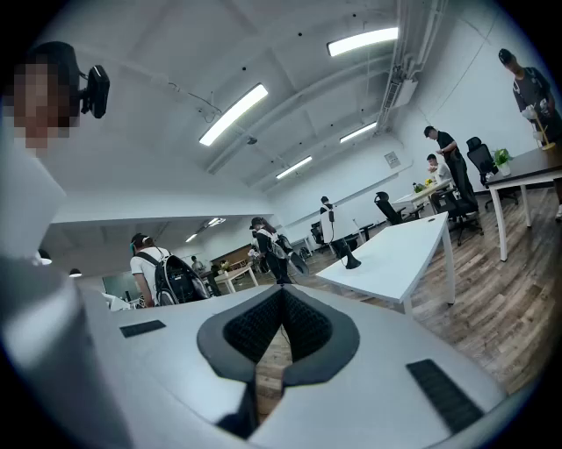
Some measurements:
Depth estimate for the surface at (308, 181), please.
517.7 centimeters

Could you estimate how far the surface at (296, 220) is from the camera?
558.5 centimeters

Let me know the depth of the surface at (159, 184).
210.9 centimeters

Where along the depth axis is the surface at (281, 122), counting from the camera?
280.3 centimeters

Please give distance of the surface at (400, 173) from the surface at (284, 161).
408.8 centimeters

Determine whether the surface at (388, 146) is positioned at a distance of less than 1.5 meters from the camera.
nope

